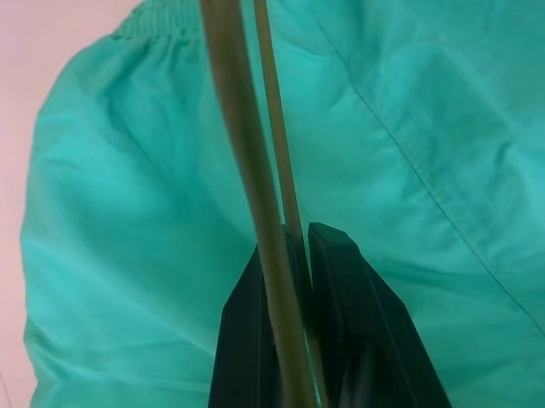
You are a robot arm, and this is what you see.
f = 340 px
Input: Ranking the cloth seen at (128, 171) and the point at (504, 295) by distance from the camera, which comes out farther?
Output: The cloth seen at (128, 171)
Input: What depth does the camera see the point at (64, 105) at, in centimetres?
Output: Approximately 12.9 centimetres
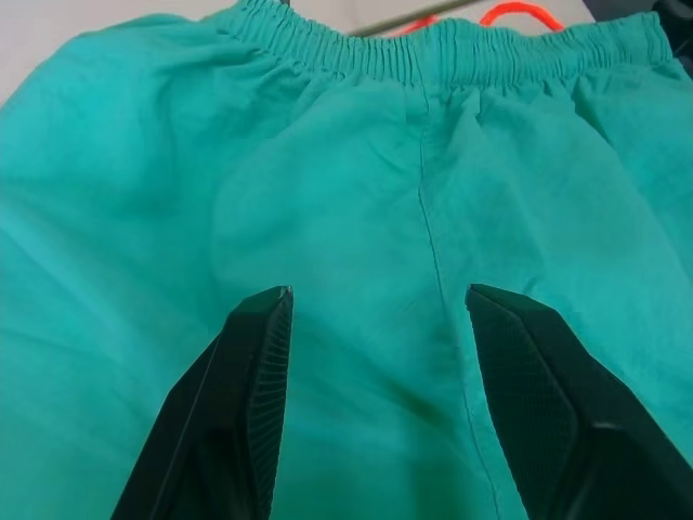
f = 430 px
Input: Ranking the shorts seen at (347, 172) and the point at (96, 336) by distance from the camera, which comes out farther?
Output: The shorts seen at (347, 172)
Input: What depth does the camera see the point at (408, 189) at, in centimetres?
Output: Approximately 15.3 centimetres
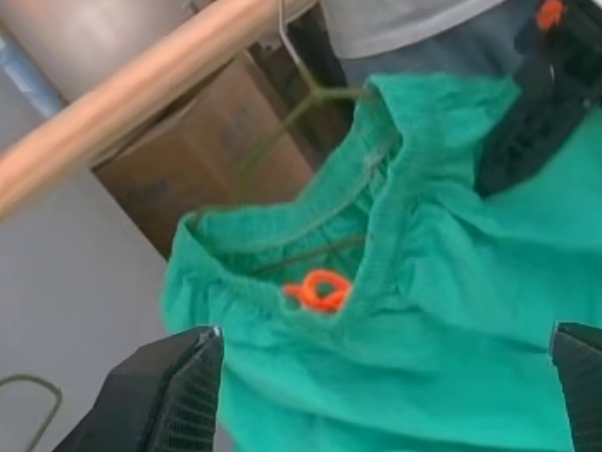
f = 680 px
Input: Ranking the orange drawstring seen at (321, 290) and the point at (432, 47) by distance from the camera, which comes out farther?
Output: The point at (432, 47)
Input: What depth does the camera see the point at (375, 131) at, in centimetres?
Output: Approximately 34.7 centimetres
